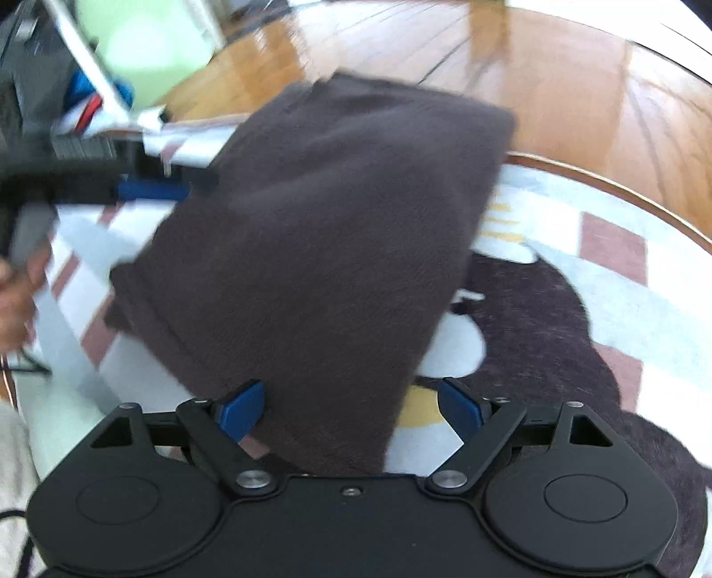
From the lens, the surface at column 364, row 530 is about 4.5 cm away.
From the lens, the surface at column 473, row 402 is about 9.7 cm away.
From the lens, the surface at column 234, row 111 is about 46.9 cm away.
